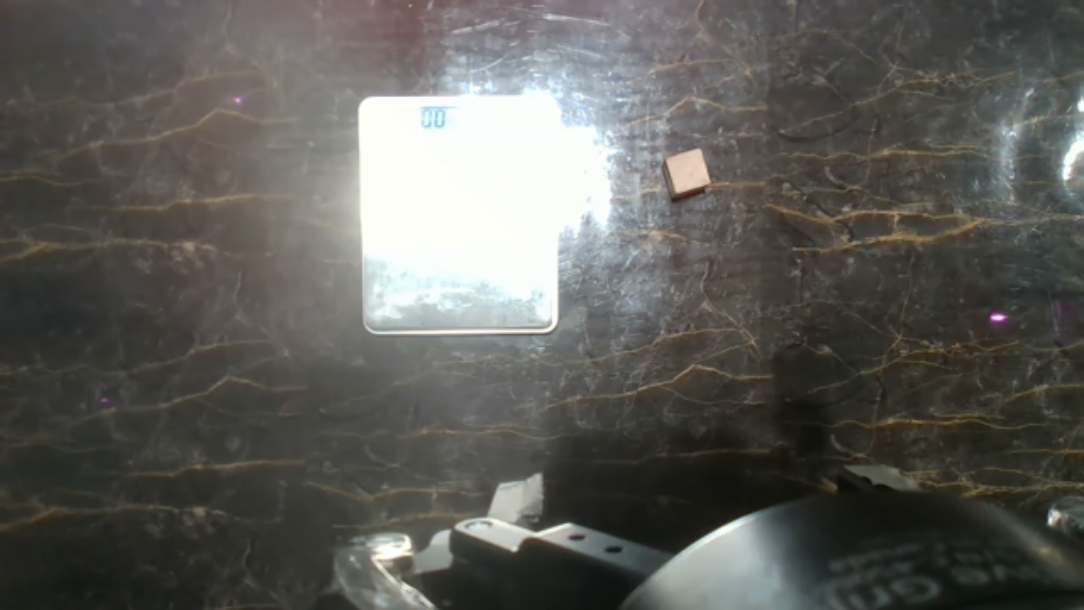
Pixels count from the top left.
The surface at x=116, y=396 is 0 millimetres above the tabletop.
